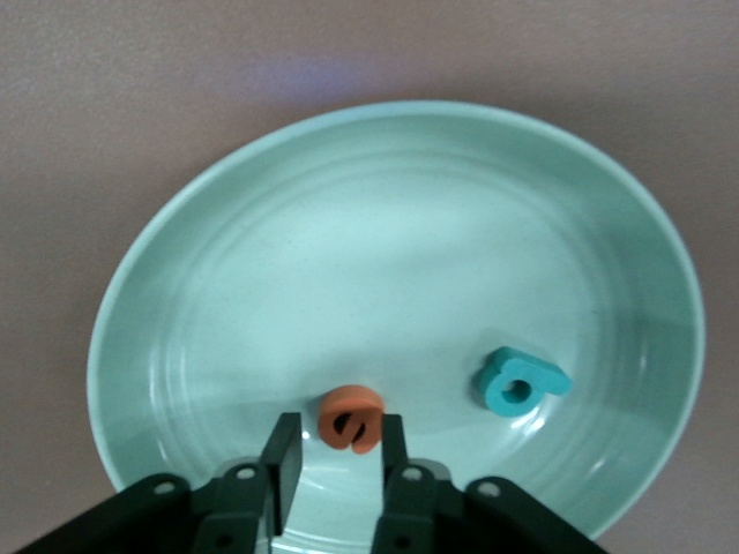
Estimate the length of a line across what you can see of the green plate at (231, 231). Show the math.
True size ≈ 18.3 cm
Edges: (90, 347), (703, 306)
Apparent size = √((703 - 90)² + (347 - 306)²) = 614 px
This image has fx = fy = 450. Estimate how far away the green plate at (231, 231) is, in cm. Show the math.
Distance = focal length · true size / apparent size = 450 · 18.3 / 614 = 13.4 cm
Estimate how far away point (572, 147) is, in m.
0.116
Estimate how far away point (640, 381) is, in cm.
16.2
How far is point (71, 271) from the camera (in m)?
0.144
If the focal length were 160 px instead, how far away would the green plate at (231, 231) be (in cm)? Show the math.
Distance = focal length · true size / apparent size = 160 · 18.3 / 614 = 4.8 cm
